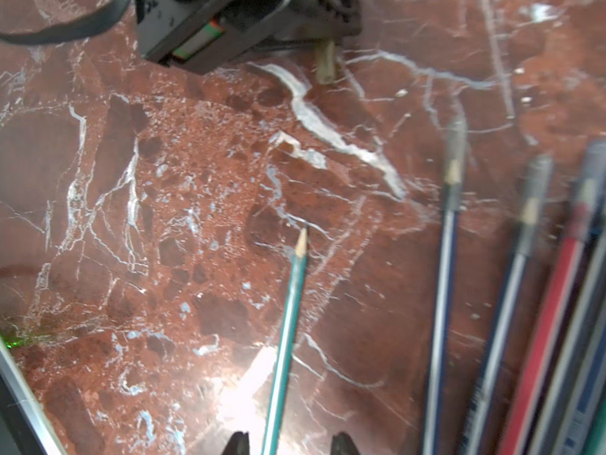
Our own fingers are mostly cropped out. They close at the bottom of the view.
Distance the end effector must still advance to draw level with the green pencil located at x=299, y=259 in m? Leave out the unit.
0.089

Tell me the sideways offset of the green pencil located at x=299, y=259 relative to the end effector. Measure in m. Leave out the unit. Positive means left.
-0.004

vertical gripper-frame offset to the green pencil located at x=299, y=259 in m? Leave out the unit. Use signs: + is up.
+0.014

